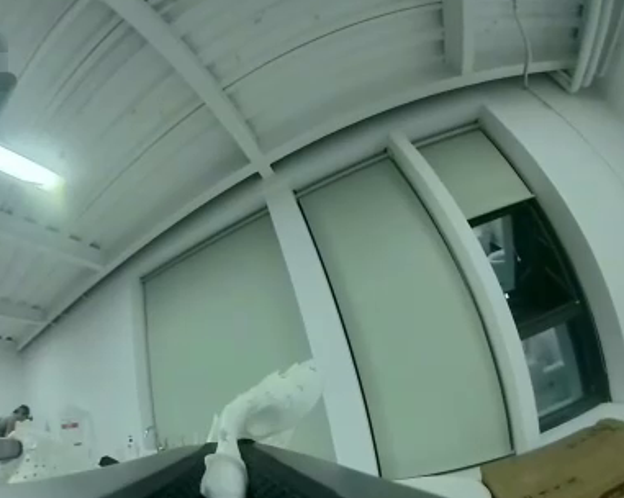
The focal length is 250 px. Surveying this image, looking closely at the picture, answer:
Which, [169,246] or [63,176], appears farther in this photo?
[169,246]

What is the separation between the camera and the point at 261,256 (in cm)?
194.4

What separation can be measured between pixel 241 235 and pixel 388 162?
4.391 ft

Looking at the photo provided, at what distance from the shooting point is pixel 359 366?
4.843 feet

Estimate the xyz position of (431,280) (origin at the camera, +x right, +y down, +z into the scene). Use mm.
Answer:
(788, 179, 1670)

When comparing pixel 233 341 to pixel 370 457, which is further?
pixel 233 341

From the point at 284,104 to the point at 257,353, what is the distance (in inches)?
67.64

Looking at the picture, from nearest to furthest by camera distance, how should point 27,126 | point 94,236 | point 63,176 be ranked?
point 27,126 → point 63,176 → point 94,236

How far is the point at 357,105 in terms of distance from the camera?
193.2 centimetres

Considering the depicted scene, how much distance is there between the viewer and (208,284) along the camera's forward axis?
75.37 inches

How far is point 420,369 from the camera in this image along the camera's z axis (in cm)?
144.1

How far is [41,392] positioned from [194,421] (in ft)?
8.45

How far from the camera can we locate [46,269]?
1642 mm

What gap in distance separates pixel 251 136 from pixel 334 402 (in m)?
1.79

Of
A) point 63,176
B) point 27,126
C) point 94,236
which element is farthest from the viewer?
point 94,236

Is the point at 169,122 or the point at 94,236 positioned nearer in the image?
the point at 169,122

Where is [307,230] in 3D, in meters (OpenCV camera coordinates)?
(-0.032, -0.131, 1.794)

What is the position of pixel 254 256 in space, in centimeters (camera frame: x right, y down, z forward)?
(-44.4, 5.0, 195.3)

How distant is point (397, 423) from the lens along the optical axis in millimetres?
1305

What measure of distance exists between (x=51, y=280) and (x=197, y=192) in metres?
2.03

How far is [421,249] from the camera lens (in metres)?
1.77

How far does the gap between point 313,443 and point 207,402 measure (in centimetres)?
82.4

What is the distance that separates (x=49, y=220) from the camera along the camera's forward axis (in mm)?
1370
